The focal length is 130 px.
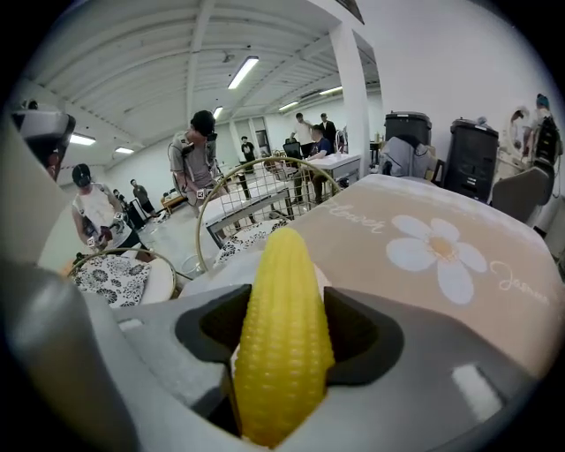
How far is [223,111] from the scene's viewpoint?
3648mm

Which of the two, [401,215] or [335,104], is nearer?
[401,215]

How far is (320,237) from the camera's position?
0.690ft

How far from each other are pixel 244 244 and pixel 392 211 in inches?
18.68

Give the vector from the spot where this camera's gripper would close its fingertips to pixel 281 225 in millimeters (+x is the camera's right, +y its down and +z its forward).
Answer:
(-16, -37, 449)

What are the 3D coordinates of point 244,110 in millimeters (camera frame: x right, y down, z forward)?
(-1664, -4348, 4188)

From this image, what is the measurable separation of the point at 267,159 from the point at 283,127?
571.5 cm

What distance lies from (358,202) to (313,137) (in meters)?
2.002

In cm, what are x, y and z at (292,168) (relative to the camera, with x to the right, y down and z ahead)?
(18.8, -165.5, 393.5)

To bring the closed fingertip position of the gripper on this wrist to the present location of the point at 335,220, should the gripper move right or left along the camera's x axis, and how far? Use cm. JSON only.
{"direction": "right", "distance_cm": 9.9}

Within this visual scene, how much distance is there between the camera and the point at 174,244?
2.074 meters

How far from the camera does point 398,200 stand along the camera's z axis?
248 mm

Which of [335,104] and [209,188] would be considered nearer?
[209,188]

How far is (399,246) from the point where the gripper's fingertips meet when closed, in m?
0.177

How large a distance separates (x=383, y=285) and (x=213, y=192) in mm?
581

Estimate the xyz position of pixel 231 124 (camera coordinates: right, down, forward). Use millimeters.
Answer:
(-2121, -3748, 4266)

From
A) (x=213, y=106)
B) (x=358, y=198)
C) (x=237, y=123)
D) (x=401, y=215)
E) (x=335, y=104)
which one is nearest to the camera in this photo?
(x=401, y=215)

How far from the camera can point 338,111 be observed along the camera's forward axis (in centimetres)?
382.7

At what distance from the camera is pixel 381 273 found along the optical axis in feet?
0.441

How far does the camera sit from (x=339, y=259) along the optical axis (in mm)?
167

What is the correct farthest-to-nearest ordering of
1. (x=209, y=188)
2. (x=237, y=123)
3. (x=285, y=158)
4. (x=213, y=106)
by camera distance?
1. (x=237, y=123)
2. (x=213, y=106)
3. (x=209, y=188)
4. (x=285, y=158)

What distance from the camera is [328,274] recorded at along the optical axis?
151mm

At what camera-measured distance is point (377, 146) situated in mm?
2301

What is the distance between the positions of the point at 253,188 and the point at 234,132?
4.990 meters

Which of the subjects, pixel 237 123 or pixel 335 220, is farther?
pixel 237 123

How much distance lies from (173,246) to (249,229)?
2461 millimetres
